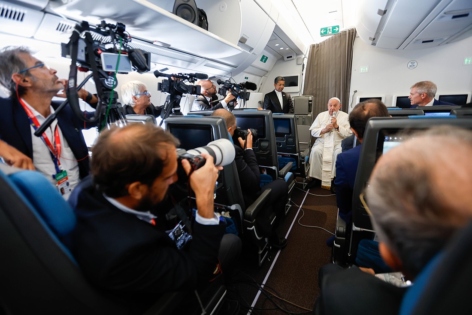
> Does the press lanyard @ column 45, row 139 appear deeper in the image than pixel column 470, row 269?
yes
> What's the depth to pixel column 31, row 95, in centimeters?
119.5cm
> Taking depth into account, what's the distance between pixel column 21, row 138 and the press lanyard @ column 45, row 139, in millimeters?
92mm
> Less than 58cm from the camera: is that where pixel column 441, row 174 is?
yes
